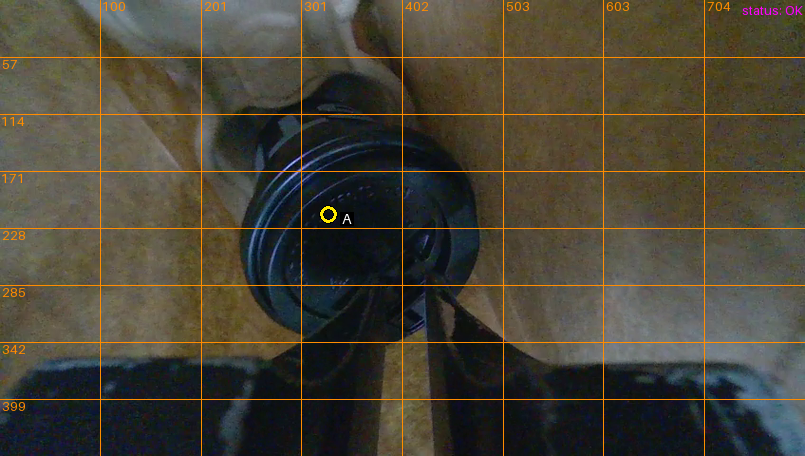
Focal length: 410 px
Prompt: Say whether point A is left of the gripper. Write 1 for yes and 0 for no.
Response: 1

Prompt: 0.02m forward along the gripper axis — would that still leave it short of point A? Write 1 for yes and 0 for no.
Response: 0

